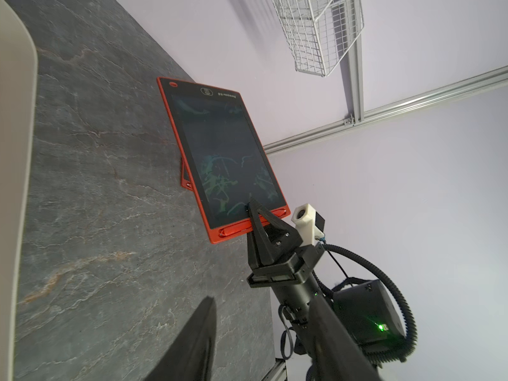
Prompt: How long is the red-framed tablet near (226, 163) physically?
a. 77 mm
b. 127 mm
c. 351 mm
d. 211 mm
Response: d.

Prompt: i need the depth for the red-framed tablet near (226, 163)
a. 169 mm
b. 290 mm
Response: b.

